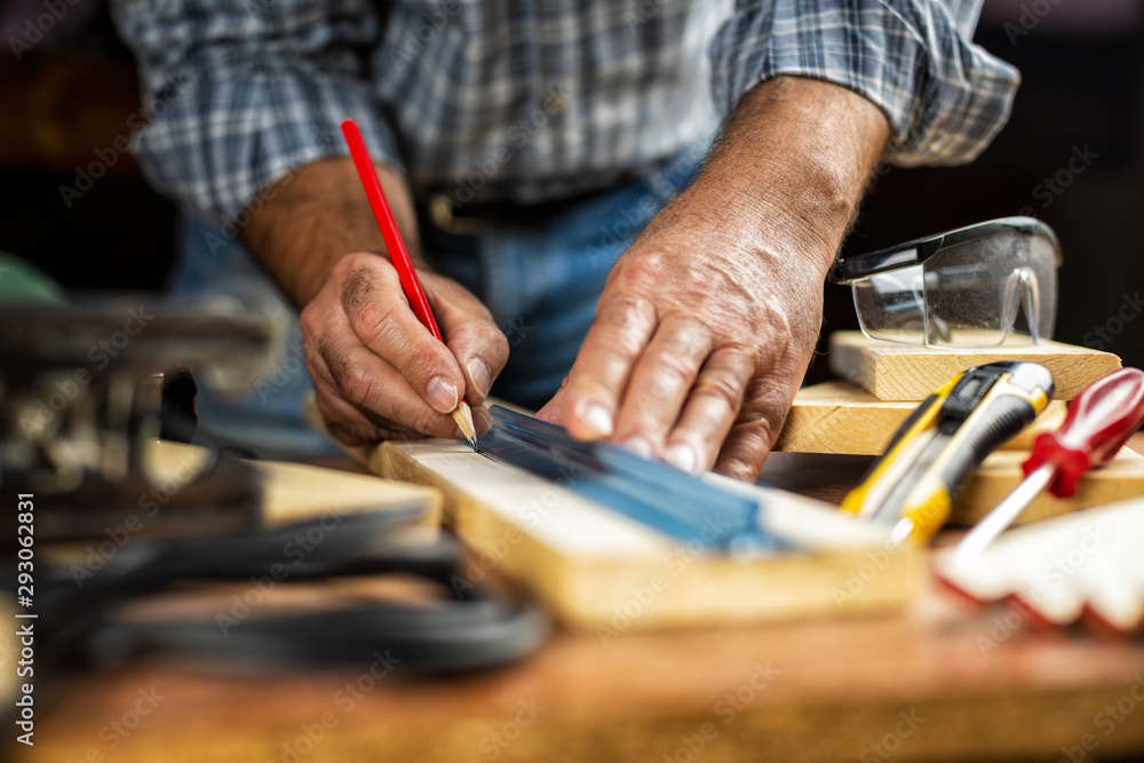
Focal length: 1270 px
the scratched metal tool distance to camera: 460 mm
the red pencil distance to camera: 642 mm
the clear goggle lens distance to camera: 647 mm
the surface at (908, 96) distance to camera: 704 mm
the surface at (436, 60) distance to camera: 832 mm
